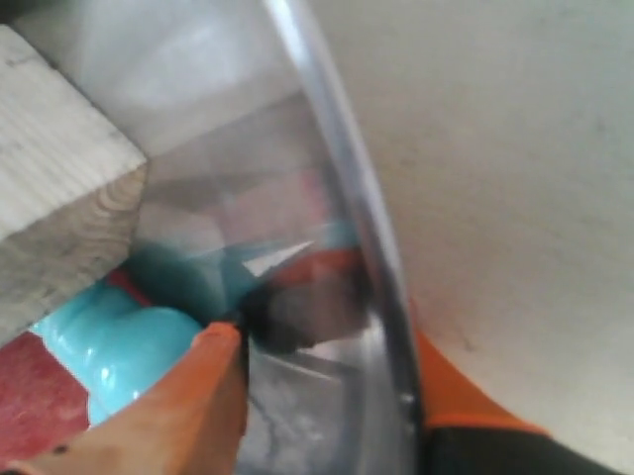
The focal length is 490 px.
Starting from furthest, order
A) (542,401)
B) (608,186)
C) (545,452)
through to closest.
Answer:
(542,401), (608,186), (545,452)

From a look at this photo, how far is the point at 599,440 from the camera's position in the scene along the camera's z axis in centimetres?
10.1

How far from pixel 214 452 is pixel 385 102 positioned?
0.244 feet

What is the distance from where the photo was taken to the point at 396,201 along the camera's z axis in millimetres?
109

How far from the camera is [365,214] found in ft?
0.388

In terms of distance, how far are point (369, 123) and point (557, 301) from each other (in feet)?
0.172

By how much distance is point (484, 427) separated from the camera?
2.81 inches

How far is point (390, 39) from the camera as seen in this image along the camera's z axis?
98 mm

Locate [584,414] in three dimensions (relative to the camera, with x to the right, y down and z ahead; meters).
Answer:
(0.055, 0.041, 0.101)

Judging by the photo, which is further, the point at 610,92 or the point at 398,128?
the point at 398,128

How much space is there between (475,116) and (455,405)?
0.171ft

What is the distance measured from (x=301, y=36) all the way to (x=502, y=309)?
0.248 feet

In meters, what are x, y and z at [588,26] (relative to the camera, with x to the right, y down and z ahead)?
(0.044, -0.031, 0.079)

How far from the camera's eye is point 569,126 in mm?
85

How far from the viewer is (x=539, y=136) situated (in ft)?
0.290

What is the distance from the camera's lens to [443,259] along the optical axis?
0.108 metres

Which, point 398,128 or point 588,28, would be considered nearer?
point 588,28

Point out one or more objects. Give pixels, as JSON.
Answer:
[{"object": "bone", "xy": [130, 346]}]
